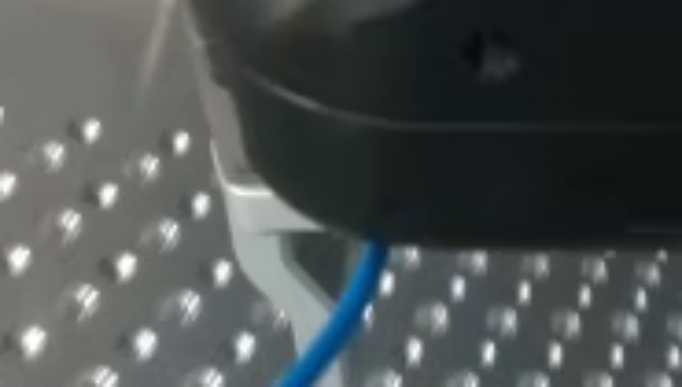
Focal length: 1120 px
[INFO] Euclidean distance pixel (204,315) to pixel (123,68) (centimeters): 8
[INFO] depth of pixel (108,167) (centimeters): 25
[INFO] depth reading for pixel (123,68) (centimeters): 28
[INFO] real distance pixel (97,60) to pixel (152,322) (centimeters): 8
